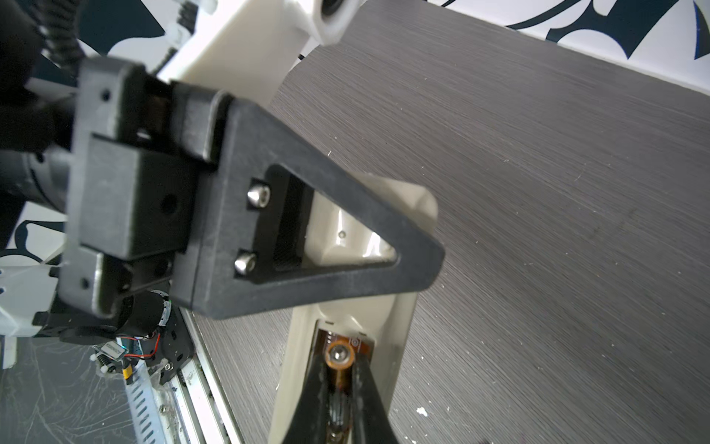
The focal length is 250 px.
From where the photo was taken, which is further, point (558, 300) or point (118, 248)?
point (558, 300)

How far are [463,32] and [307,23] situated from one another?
1.683 ft

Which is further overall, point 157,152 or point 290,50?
point 290,50

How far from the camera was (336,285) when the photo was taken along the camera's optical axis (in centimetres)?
8.3

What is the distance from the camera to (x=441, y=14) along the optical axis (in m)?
0.500

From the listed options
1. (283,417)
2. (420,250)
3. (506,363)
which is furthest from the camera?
(506,363)

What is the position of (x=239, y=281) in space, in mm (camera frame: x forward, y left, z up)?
(80, 32, -17)

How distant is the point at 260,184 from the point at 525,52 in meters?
0.535

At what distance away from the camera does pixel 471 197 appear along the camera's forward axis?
345 millimetres

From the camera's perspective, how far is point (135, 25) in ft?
1.402

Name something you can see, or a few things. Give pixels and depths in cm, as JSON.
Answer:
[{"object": "remote", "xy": [401, 323], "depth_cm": 9.6}, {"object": "batteries", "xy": [337, 354], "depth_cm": 9.0}]

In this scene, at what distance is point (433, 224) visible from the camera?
0.303 feet

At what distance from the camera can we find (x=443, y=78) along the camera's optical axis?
17.18 inches

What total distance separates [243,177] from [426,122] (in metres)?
0.406

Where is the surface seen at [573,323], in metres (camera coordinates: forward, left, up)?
(0.265, -0.250, -0.098)

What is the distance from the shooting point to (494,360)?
27.1 centimetres

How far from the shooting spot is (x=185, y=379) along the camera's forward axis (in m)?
0.358

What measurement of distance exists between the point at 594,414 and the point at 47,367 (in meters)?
0.778
